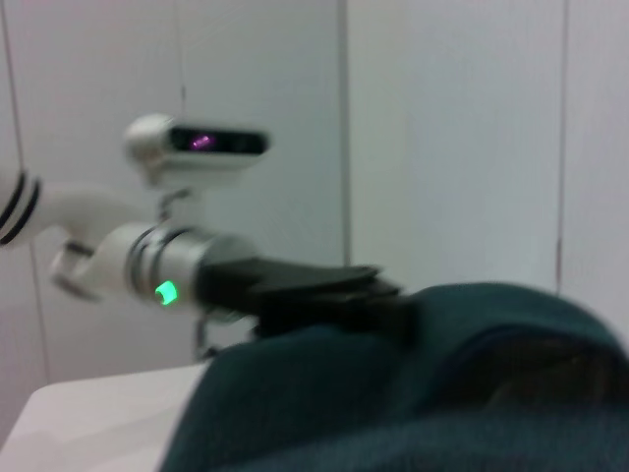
Q: which one is more distant the surface at (430,74) or the surface at (380,115)
A: The surface at (380,115)
Q: please estimate depth for the surface at (170,330)
A: 1.47 meters
Q: From where this photo was taken, how far away is the surface at (144,85)?
A: 1.28 meters
Q: what depth is the surface at (141,54) at
A: 1.27 meters
Q: The surface at (356,152) — depth?
A: 1.31 meters
